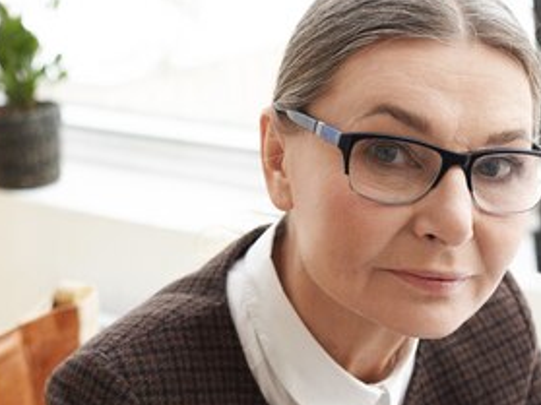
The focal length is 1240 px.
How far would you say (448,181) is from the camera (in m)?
0.97

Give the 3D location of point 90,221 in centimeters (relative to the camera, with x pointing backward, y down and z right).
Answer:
(-298, 5, -42)

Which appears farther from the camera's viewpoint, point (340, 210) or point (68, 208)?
point (68, 208)

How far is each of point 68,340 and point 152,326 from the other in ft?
1.51

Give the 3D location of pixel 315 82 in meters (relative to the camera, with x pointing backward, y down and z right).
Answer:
(-1.02, -0.10, 0.04)

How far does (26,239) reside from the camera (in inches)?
124

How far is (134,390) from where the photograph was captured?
104cm

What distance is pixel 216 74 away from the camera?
10.2 ft

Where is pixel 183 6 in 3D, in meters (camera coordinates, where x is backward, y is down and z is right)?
(-3.10, -0.48, -0.21)

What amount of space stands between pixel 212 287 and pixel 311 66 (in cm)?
24

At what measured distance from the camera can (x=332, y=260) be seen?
1007 millimetres

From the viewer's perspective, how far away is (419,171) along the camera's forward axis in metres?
0.98

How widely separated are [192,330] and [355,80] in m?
0.27

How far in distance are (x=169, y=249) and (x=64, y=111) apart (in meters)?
0.78

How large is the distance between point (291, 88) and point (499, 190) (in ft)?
0.63

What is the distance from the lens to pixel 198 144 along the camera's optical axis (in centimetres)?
318

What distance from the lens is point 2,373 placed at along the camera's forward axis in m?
1.46

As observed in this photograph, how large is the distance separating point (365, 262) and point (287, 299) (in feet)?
0.43

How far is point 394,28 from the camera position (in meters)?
0.99

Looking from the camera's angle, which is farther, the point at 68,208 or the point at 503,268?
the point at 68,208
